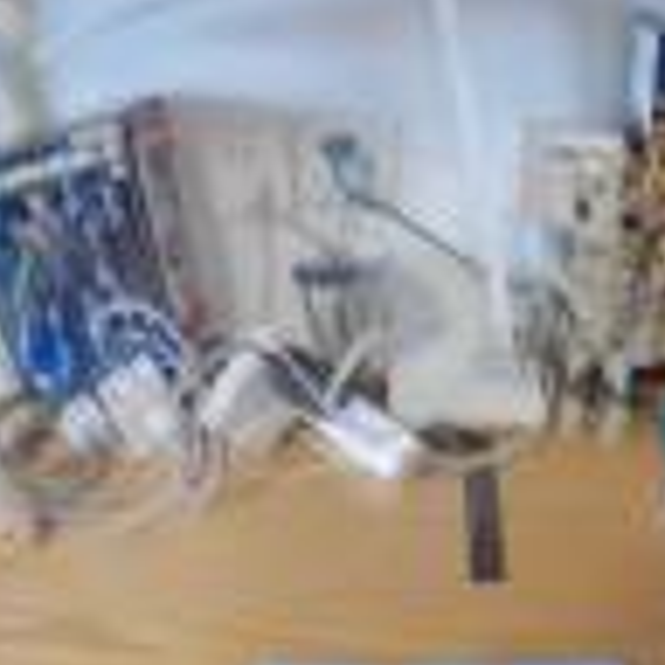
> Measure how far the surface at (58, 17) and the surface at (571, 322) are from each other. I need it in cm.
56.4 centimetres
> Work out how far the surface at (100, 204) is from the camera's viewpoint. I need it in cm.
49.6 centimetres
> How far does the surface at (100, 204) sit from the surface at (294, 467), in cm?
29.0 centimetres
> Where along the depth axis is the surface at (294, 467), counting from the camera, in cm?
51.6 centimetres
> camera to the surface at (301, 474) distance pls
I need it in cm.
50.6 centimetres
> What distance separates the surface at (315, 17) from the camera, in cm?
47.3 centimetres
> What's the camera depth reading for the surface at (571, 322), in cm?
50.3 centimetres
